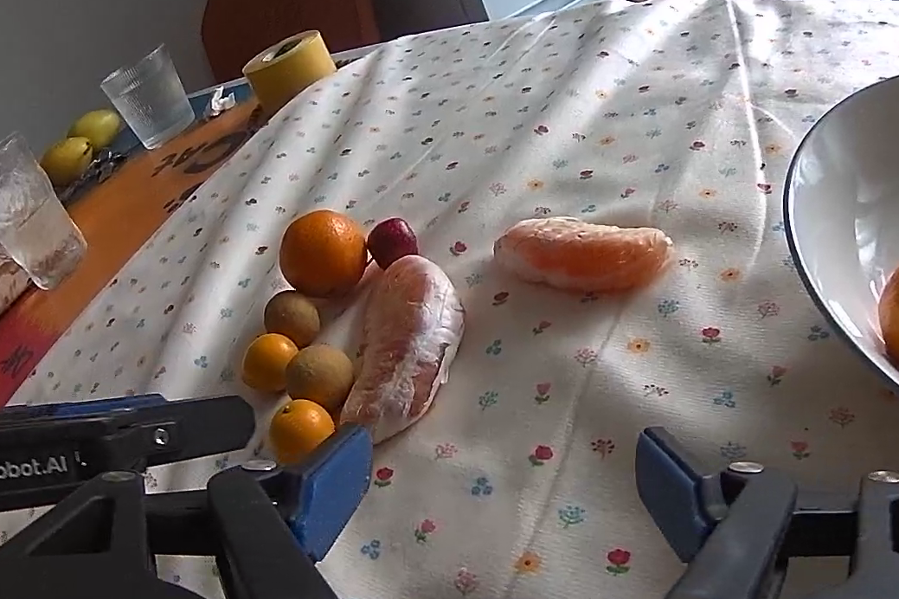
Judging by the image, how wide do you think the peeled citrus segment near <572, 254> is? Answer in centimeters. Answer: Around 2.7 cm, I'd say.
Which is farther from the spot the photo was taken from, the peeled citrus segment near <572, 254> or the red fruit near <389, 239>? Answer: I'd go with the red fruit.
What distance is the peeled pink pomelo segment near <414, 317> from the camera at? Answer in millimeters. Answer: 245 mm.
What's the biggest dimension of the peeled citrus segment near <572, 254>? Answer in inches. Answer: Maybe 2.8 in.
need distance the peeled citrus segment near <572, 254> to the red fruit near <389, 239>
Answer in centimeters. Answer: The distance is about 9.3 cm.
